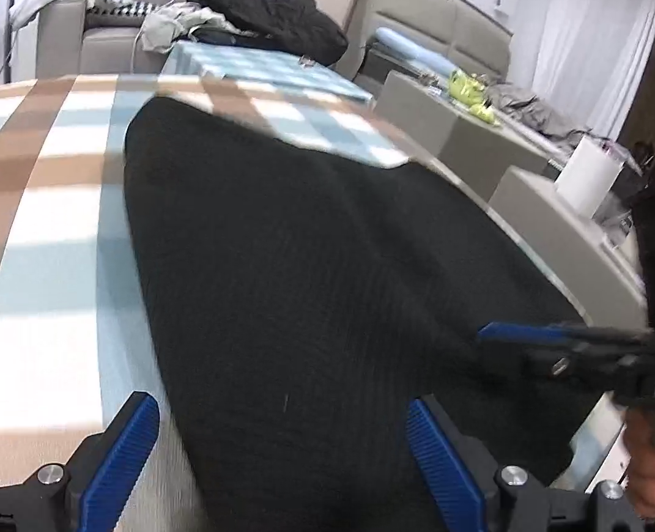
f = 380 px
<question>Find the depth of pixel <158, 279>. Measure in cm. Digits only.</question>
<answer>19.7</answer>
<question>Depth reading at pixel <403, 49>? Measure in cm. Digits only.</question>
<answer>250.4</answer>
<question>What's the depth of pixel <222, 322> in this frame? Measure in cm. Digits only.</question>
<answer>18.9</answer>
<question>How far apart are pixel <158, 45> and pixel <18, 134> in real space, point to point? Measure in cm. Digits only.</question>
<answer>138.3</answer>
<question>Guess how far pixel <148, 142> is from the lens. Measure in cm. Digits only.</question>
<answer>27.3</answer>
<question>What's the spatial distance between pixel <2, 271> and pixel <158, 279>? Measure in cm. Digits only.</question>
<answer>11.9</answer>
